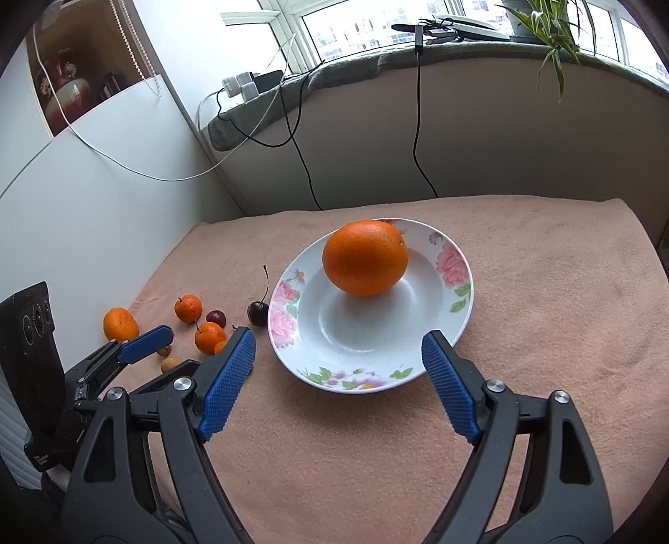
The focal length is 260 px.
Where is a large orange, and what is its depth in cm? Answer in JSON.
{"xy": [365, 257], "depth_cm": 20.7}
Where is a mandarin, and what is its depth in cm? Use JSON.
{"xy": [188, 309], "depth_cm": 30.1}
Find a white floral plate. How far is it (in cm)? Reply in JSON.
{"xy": [376, 335], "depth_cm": 20.9}
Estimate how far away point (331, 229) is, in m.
0.34
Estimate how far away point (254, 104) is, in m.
0.42
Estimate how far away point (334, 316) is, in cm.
23.8
